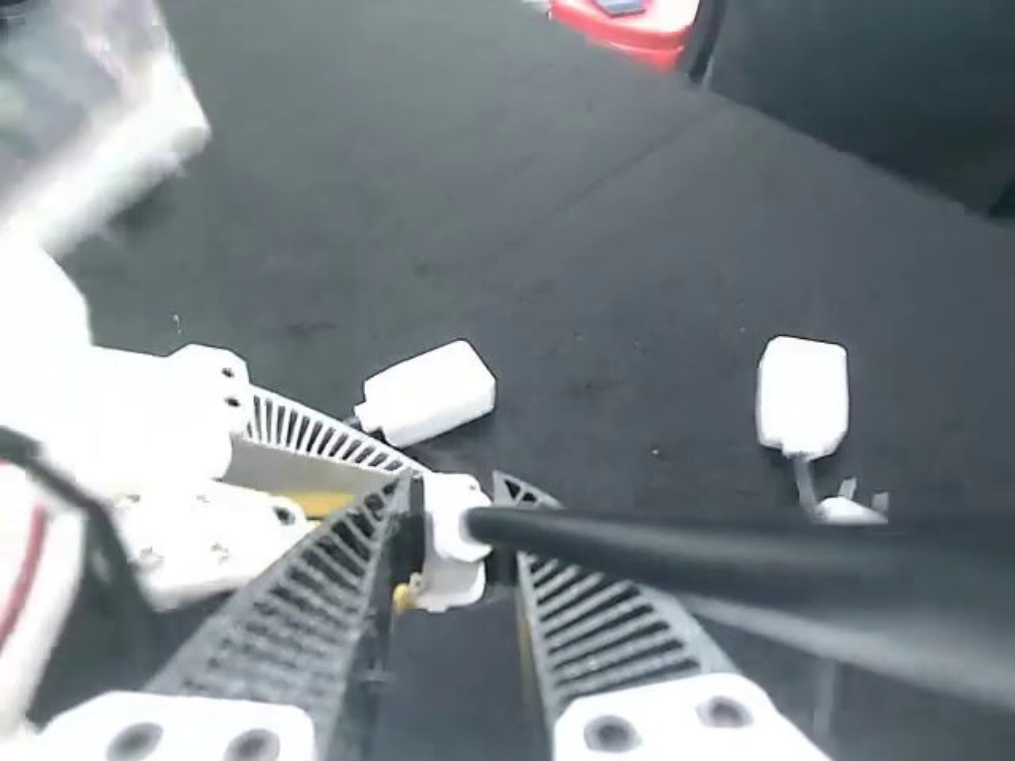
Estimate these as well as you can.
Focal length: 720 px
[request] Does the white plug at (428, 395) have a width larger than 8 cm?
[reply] no
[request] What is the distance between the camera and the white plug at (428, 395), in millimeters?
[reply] about 292 mm
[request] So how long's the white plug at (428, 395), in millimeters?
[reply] about 57 mm
